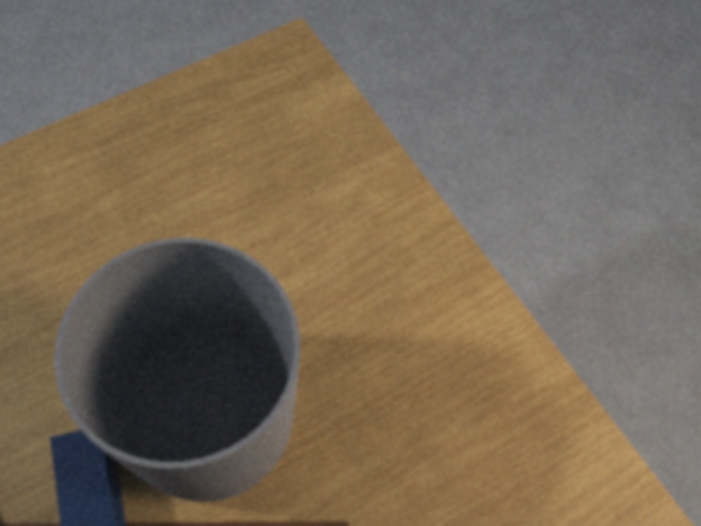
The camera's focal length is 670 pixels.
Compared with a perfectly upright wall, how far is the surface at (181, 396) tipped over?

90°

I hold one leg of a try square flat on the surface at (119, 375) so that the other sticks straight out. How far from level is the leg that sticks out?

1°

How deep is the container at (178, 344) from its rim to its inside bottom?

14.5 cm

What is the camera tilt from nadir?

28°

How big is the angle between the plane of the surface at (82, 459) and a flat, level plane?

0°

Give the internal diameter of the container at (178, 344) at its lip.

12.7 cm

